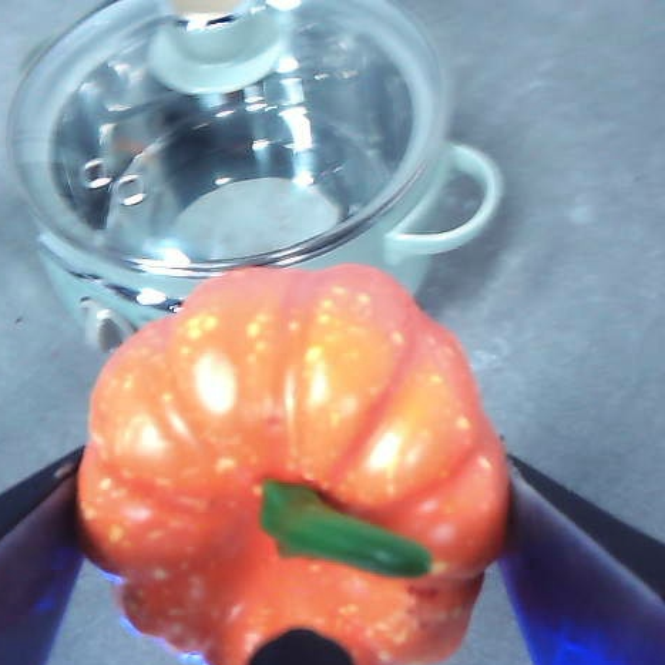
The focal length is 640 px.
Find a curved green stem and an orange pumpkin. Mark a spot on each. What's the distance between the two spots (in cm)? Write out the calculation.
Curved green stem: at (305, 527), depth ~ 8.9 cm
Orange pumpkin: at (312, 378), depth ~ 9.7 cm
Offset across the image ~ 2.0 cm
Depth offset = 9.7 - 8.9 = 0.8 cm
Total distance = sqrt(offset across the image**2 + depth offset**2) = sqrt(2.0**2 + 0.8**2) = 2.2 cm
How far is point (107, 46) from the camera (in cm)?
40.8
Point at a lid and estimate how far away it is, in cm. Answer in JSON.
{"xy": [191, 135], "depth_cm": 47.0}
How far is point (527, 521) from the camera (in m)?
0.119
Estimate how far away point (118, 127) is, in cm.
43.4
